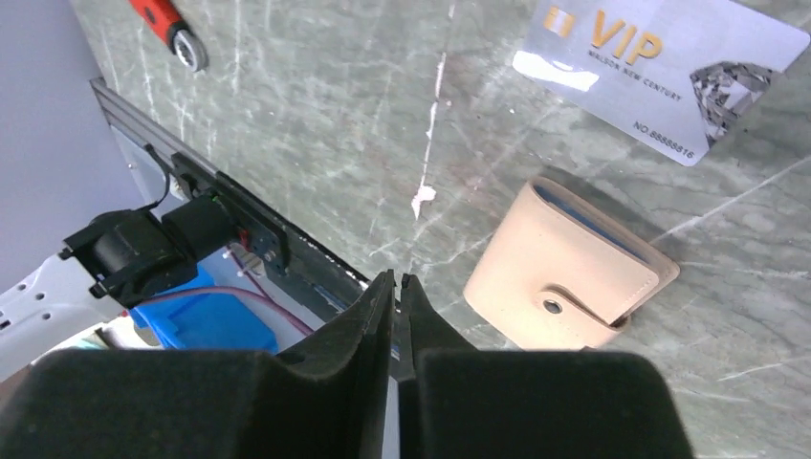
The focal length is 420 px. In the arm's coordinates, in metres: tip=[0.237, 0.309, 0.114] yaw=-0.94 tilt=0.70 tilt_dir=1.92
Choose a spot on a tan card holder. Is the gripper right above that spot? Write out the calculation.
Tan card holder: at (567, 273)
Going straight down, the gripper lands at: (529, 165)
Offset right in the image ≈ 0.038 m
Offset up in the image ≈ -0.040 m
Image right, in the arm's axes = (cos(yaw), sin(yaw)) = (cos(-0.94), sin(-0.94)) = (0.590, -0.808)
Image up, in the arm's axes = (-sin(yaw), cos(yaw)) = (0.808, 0.590)
Move = offset right × image right + offset up × image up = 0.038 × (0.590, -0.808) + (-0.040) × (0.808, 0.590) = (-0.010, -0.054) m
Goal = tip + move = (0.237, 0.309) + (-0.010, -0.054) = (0.227, 0.255) m
Distance to move = √((-0.010)² + (-0.054)²) = 0.055 m
Lined up (within 0.02 m)? 0.055 ≥ 0.02, so no
